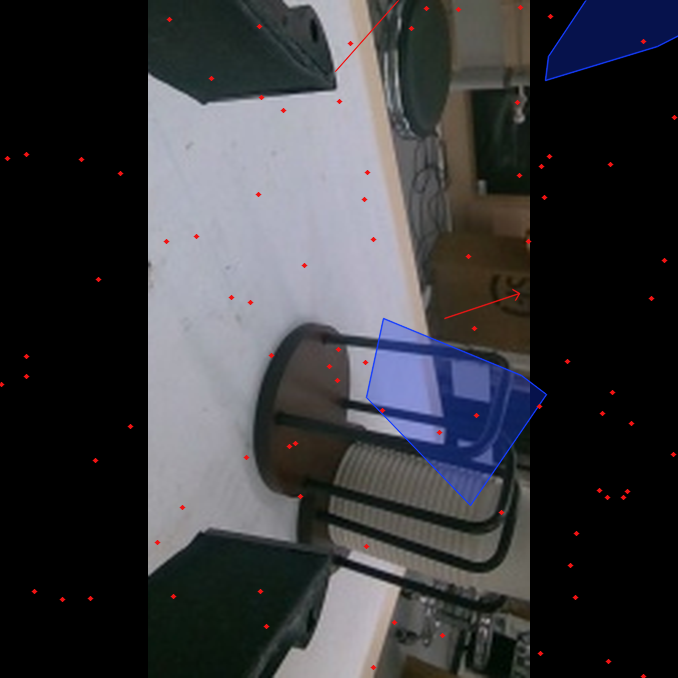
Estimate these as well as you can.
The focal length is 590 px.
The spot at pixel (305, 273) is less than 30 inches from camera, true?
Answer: Yes.
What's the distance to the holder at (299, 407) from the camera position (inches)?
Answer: Approximately 14 inches.
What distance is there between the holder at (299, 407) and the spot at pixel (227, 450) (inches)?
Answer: Approximately 2 inches.
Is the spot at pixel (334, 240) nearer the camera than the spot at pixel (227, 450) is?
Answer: No.
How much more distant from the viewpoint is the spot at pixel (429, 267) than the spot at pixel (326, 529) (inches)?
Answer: Approximately 93 inches.
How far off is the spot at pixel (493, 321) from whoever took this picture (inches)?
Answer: Approximately 109 inches.
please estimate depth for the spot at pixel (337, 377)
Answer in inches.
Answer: Approximately 16 inches.
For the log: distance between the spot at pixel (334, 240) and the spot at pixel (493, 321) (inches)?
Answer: Approximately 98 inches.
